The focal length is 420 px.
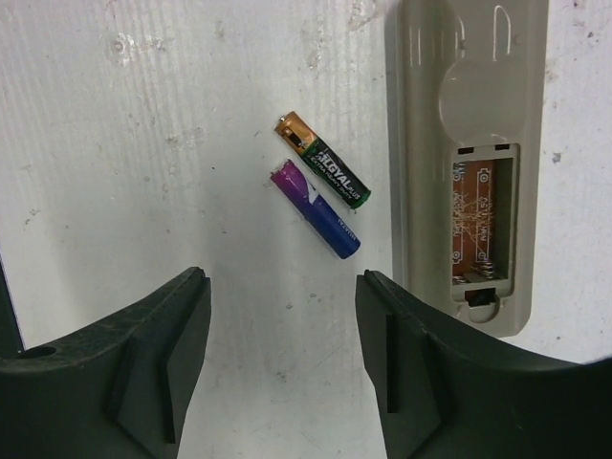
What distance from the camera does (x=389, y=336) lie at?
101 mm

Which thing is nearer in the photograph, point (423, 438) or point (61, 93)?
point (423, 438)

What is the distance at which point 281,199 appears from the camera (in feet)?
0.529

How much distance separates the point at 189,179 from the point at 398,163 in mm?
80

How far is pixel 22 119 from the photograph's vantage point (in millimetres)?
145

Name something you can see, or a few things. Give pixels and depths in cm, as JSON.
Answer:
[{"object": "remote control", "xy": [466, 143], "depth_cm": 13.9}]

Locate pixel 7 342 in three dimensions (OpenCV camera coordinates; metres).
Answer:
(-0.124, 0.047, 0.166)

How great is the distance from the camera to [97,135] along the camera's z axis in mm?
149

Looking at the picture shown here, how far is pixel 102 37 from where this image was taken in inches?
5.53

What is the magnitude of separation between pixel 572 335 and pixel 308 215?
0.441ft

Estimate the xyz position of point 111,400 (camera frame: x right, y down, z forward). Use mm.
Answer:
(-31, 27, 65)

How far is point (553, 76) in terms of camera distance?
159mm

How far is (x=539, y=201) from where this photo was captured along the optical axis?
171 millimetres

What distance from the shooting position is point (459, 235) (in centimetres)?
15.7

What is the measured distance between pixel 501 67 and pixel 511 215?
0.165 feet

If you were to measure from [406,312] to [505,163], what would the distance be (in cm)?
7.6

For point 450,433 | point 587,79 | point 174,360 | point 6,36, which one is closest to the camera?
point 450,433

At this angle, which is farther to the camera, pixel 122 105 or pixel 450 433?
pixel 122 105
